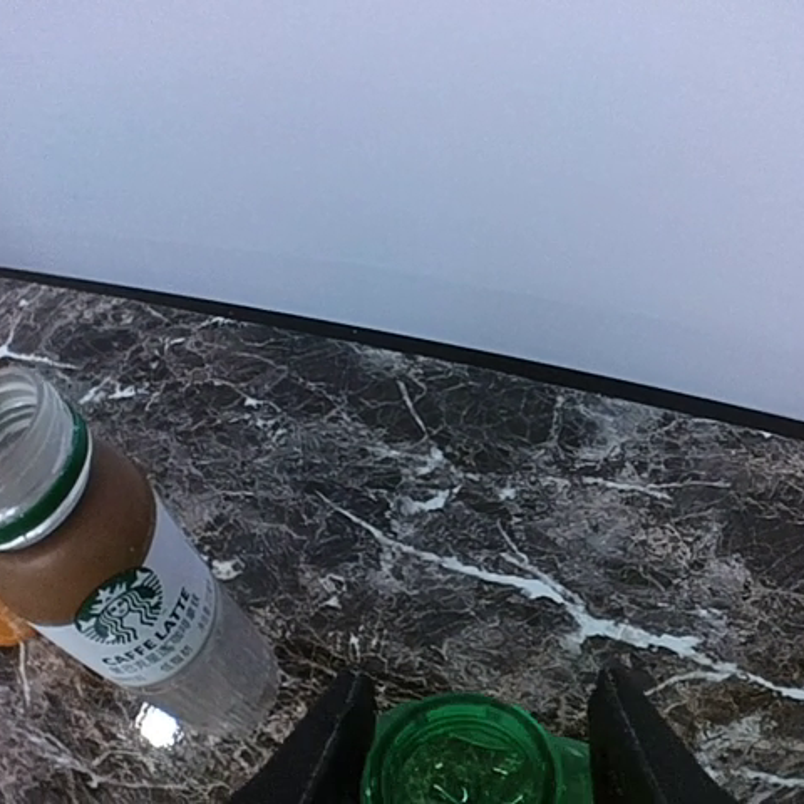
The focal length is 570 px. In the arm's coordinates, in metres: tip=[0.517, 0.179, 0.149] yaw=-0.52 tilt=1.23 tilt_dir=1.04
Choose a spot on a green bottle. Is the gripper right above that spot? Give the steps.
Green bottle: pixel (448, 749)
Going straight down, the gripper lands at: (469, 785)
Gap right in the picture ≈ -0.006 m
Gap up in the picture ≈ -0.012 m, after correcting for the viewing angle (in raw pixels, the point is above the landing spot)
Picture right, in the arm's axes = (cos(yaw), sin(yaw)) = (cos(-0.52), sin(-0.52)) = (0.868, -0.497)
Picture up, in the arm's axes = (-sin(yaw), cos(yaw)) = (0.497, 0.868)
Move = gap right × picture right + gap up × picture up = -0.006 × (0.868, -0.497) + (-0.012) × (0.497, 0.868) = (-0.011, -0.007) m
New position = tip + move = (0.517, 0.179) + (-0.011, -0.007) = (0.506, 0.172) m
Distance to move = √((-0.011)² + (-0.007)²) = 0.013 m
Lined up (within 0.02 m)? 0.013 < 0.02, so yes
